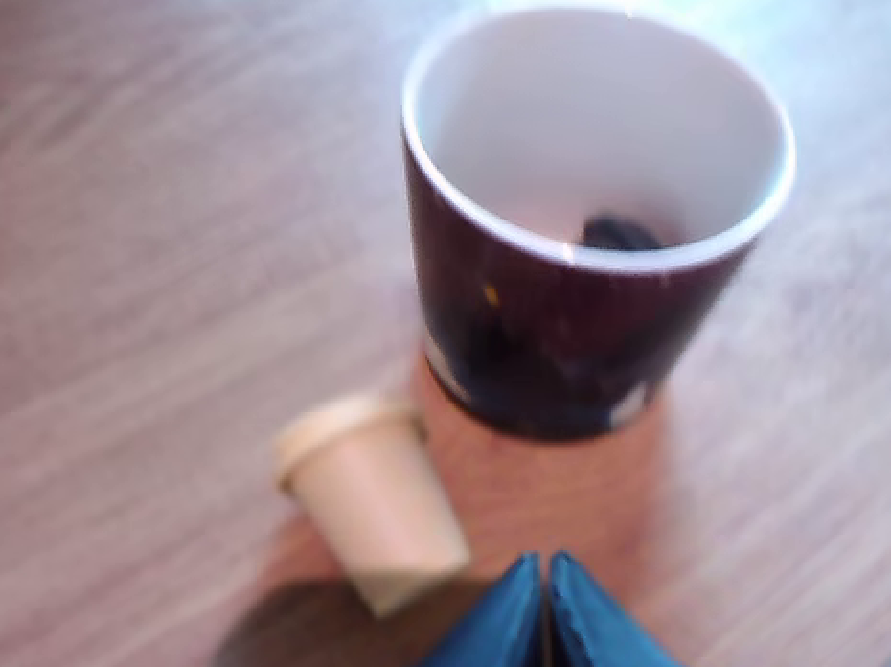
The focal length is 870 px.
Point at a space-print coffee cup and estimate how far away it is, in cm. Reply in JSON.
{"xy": [596, 211], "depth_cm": 23.2}
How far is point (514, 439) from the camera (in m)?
0.226
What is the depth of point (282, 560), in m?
0.202
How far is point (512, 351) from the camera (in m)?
0.191
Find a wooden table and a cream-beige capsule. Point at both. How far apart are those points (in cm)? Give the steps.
Wooden table: pixel (100, 248), depth ≈ 24.7 cm
Cream-beige capsule: pixel (370, 503), depth ≈ 18.2 cm
Difference in the image plane ≈ 10.6 cm
Depth difference = 24.7 − 18.2 = 6.5 cm
Total distance = √(difference in the image plane² + depth difference²) = √(10.6² + 6.5²) = 12.4 cm
